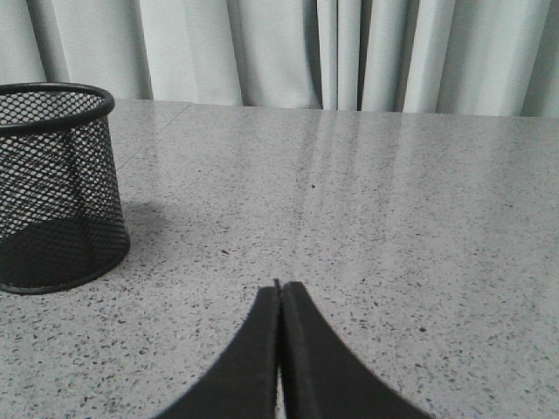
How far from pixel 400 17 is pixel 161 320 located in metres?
0.513

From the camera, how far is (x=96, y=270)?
9.74 inches

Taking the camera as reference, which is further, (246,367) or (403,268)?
(403,268)

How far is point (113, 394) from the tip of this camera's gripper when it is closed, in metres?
0.108

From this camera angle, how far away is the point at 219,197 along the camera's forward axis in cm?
34.4

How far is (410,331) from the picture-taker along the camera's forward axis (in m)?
0.216

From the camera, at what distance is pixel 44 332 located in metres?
0.210

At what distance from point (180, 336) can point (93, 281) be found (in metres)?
0.072

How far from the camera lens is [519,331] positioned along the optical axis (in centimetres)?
21.8

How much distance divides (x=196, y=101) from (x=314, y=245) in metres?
0.396

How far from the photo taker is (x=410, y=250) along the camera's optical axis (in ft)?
0.922

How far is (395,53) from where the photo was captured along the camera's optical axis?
0.591m

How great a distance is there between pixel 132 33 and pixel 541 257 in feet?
1.847

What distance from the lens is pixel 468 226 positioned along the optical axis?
12.27 inches

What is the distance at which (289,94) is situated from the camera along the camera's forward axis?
63.7cm

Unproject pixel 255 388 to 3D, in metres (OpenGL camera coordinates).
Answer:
(-0.004, -0.030, -0.068)

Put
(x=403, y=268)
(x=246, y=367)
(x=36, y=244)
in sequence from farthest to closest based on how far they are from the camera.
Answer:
(x=403, y=268) → (x=36, y=244) → (x=246, y=367)

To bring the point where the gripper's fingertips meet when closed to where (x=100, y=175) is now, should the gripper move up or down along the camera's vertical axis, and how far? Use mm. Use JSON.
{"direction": "up", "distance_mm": 46}

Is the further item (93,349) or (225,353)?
(93,349)

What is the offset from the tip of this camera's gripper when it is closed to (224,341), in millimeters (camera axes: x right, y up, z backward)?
(-29, -37, -90)

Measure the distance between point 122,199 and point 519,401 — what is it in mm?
286

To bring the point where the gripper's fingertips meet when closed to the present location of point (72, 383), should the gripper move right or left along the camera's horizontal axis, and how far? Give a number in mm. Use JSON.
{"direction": "left", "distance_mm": 91}

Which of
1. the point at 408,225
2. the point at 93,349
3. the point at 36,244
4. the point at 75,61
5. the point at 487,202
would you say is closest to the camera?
the point at 93,349

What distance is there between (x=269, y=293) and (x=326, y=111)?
498mm

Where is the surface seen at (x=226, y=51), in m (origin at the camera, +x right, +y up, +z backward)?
(-0.077, 0.203, -0.585)

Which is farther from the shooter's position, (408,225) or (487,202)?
(487,202)

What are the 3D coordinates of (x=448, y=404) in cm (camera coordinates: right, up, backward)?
(6.9, -8.5, -17.9)
